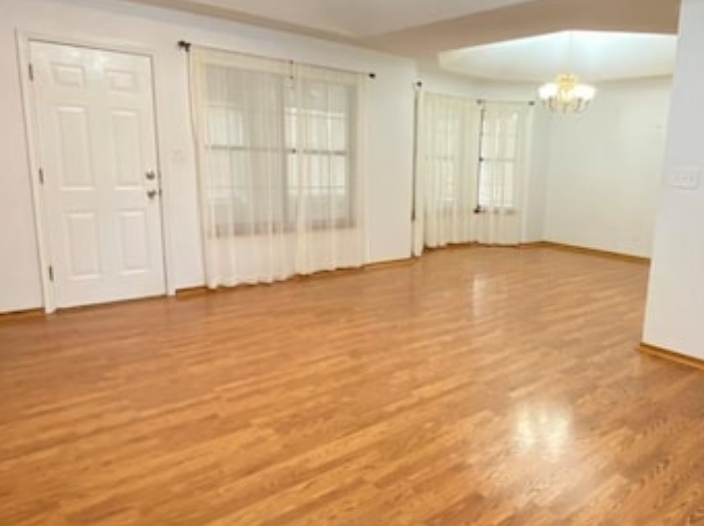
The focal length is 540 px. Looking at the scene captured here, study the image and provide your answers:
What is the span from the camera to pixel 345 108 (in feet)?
19.1

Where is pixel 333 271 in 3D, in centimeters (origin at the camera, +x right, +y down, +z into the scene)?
(-14, 9, 608)

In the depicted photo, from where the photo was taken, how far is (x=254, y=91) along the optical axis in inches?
206

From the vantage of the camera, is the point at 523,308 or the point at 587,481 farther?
the point at 523,308

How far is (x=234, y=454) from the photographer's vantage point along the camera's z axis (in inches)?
98.5

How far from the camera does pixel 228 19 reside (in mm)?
4991

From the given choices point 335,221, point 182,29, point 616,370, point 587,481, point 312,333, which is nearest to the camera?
point 587,481

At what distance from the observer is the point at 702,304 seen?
315 cm

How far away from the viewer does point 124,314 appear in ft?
15.3

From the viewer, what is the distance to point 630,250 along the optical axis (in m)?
6.73

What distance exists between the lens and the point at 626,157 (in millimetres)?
6736

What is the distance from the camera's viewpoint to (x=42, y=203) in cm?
457

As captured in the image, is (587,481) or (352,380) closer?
(587,481)

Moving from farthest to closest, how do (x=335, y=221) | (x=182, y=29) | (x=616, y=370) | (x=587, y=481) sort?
(x=335, y=221)
(x=182, y=29)
(x=616, y=370)
(x=587, y=481)

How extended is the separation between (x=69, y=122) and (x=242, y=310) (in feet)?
6.23

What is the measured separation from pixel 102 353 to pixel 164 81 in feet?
7.71

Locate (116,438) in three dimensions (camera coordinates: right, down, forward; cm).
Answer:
(-101, 79, 271)

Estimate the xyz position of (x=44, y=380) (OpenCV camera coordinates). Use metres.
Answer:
(-1.64, 0.65, 3.41)

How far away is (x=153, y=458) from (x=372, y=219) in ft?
13.7

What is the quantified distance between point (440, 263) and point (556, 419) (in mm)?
4142

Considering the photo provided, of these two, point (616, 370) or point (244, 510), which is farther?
point (616, 370)

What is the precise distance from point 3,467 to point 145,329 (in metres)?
1.80

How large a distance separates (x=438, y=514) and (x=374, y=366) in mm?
1450
